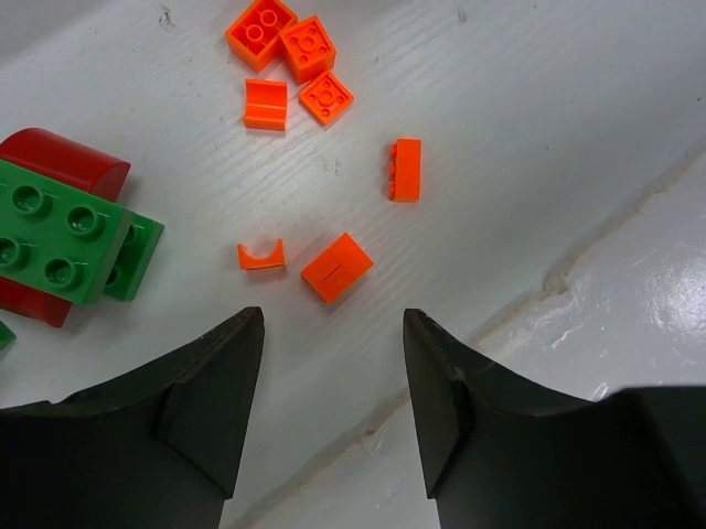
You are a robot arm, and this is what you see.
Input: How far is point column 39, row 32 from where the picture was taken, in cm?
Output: roughly 16.1 cm
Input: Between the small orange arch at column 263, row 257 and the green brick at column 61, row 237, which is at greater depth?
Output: the small orange arch
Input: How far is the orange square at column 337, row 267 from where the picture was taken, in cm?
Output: roughly 15.7 cm
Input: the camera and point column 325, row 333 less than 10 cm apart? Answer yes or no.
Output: no
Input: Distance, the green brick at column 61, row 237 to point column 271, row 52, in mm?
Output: roughly 100 mm
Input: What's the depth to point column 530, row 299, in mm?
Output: roughly 180 mm
